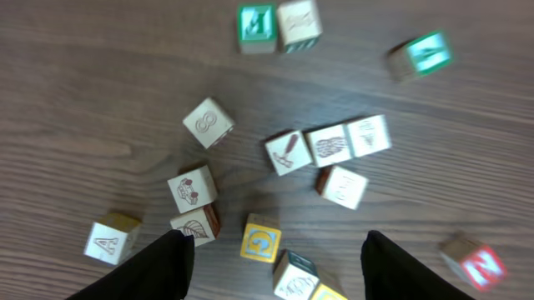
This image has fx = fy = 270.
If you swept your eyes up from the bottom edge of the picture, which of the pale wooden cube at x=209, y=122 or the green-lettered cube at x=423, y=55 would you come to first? The pale wooden cube.
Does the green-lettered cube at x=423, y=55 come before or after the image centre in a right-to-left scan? Before.
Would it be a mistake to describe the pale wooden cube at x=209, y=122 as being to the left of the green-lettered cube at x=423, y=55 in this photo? No.
